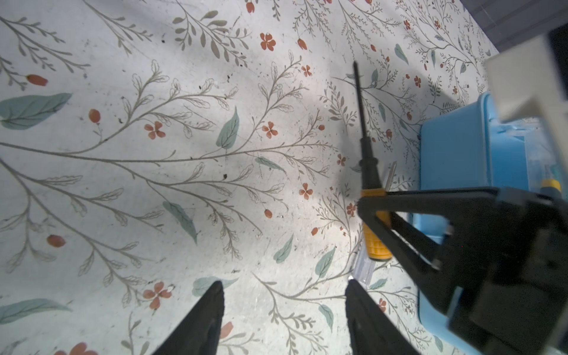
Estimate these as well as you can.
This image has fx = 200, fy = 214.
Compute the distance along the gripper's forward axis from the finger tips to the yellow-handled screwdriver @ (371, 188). 3.5 in
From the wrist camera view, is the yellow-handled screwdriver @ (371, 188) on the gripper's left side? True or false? false
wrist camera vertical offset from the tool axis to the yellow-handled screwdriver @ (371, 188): 0.1 in up
